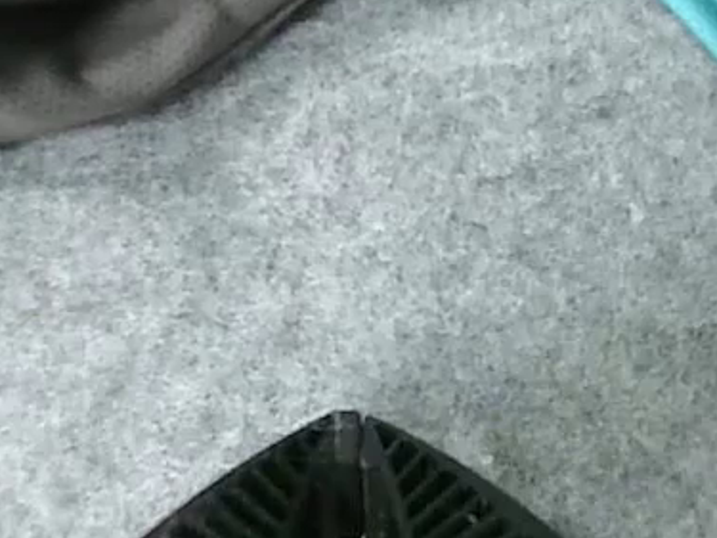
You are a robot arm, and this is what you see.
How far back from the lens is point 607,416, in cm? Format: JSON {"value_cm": 12.9}
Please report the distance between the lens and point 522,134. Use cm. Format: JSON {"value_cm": 13.7}
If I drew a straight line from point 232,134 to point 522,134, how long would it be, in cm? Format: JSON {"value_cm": 4.8}
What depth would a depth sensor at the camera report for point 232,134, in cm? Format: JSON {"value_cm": 14.5}
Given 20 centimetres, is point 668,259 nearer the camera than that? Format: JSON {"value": true}
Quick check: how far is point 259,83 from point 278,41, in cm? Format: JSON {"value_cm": 0.8}
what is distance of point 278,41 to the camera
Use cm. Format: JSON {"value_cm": 14.6}
